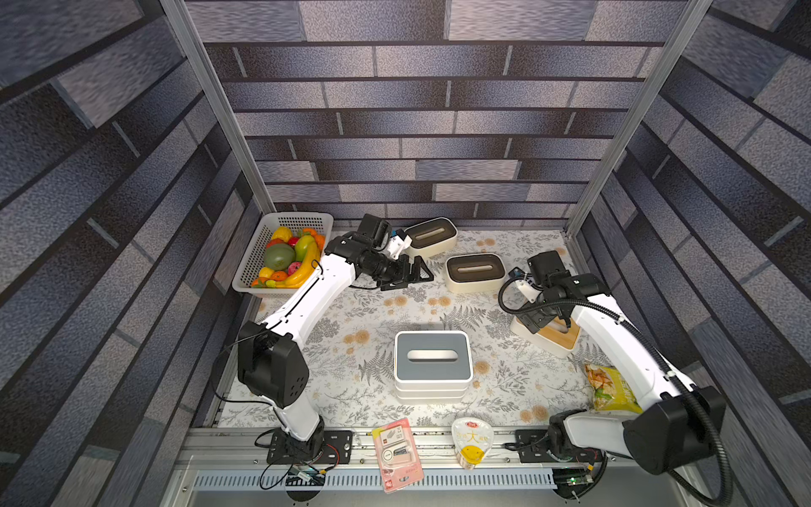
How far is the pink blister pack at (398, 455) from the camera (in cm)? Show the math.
Real size ≈ 9.7 cm
Opposite edges: (379, 460), (418, 450)
Size in the image = √((418 - 379)² + (460 - 450)²) = 40 px
Focal length ≈ 310 px
Depth = focal length × real size / size in the image = 310 × 9.7 / 40 = 75.2 cm
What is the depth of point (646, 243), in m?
0.88
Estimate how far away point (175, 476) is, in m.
0.72
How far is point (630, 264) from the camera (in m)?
0.94
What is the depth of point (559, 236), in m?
1.22
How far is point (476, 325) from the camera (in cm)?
96.8
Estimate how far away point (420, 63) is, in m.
0.82
